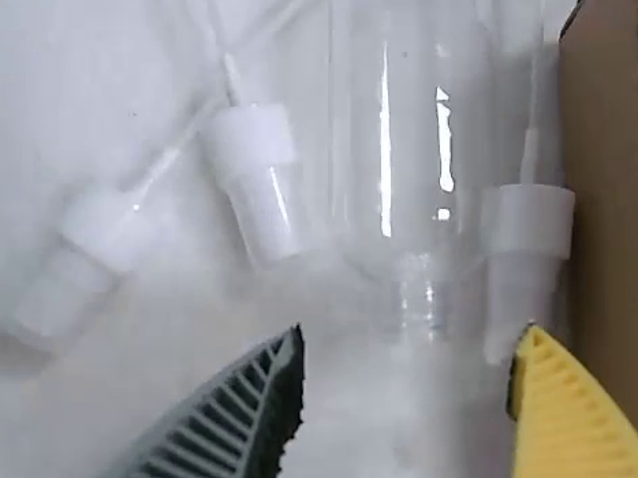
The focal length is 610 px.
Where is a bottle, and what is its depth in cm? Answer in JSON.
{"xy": [411, 53], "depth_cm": 18.8}
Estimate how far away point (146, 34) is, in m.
0.187
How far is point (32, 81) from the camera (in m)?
0.183
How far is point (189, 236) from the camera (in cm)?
17.2
